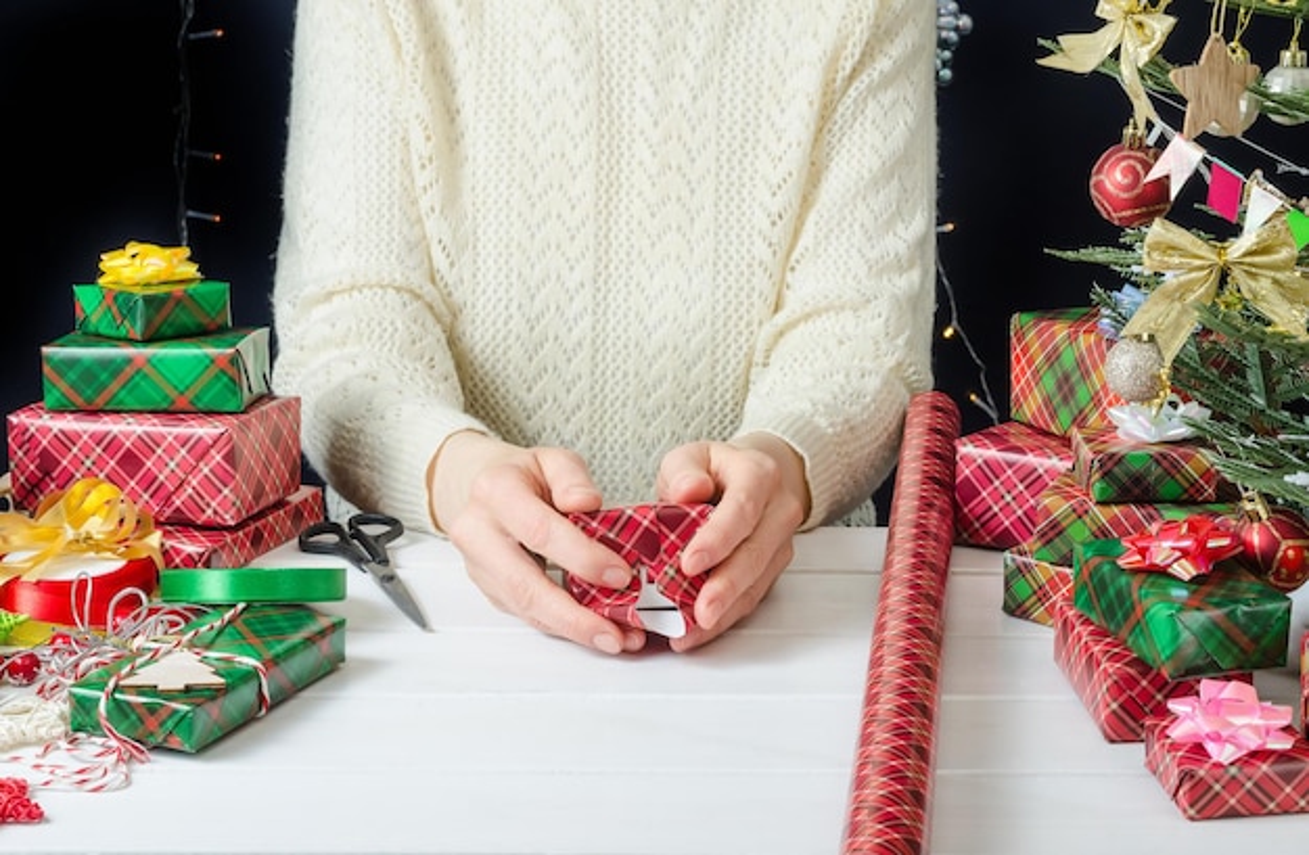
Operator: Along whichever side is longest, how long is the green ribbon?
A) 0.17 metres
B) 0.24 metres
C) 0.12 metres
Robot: C
